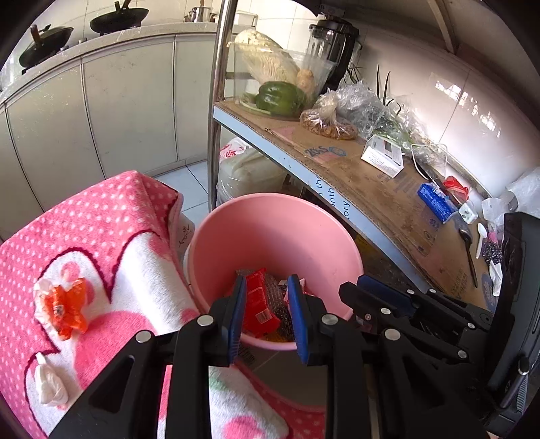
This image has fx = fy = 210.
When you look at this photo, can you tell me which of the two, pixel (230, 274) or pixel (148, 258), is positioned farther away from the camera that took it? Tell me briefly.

Pixel (230, 274) lies farther out.

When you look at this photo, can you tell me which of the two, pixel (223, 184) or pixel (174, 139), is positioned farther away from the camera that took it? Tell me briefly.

Pixel (174, 139) lies farther out.

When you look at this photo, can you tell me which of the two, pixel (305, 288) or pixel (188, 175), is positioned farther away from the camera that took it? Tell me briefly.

Pixel (188, 175) lies farther out.

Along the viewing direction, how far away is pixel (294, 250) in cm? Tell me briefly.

Roughly 38.6 centimeters from the viewpoint.

